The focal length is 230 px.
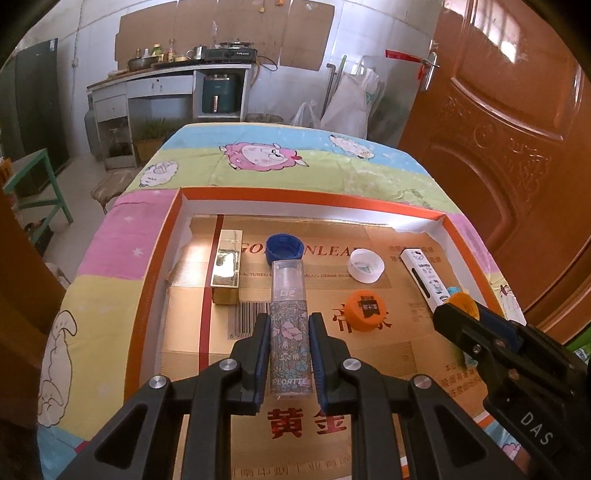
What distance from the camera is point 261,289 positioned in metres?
0.16

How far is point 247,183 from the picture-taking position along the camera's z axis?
0.27 m

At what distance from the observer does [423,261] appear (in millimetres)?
205

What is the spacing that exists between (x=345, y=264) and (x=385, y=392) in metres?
0.14

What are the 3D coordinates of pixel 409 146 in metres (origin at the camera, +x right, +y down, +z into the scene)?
(0.476, -0.398, 0.838)

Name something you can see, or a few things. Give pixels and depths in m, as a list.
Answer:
- floral label (290, 328): 0.112 m

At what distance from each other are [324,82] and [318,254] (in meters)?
1.91

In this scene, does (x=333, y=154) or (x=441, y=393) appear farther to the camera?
(x=333, y=154)

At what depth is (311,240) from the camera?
0.696 feet

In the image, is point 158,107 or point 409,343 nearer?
point 409,343

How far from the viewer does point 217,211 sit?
8.36 inches

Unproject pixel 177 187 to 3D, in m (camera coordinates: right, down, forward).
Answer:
(-0.138, -0.064, 0.245)

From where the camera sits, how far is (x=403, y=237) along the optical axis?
245mm

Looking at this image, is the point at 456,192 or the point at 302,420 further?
the point at 456,192

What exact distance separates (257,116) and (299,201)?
170.9cm

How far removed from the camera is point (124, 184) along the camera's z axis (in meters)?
0.85

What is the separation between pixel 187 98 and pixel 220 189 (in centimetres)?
169.0

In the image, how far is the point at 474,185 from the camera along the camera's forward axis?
0.53 m
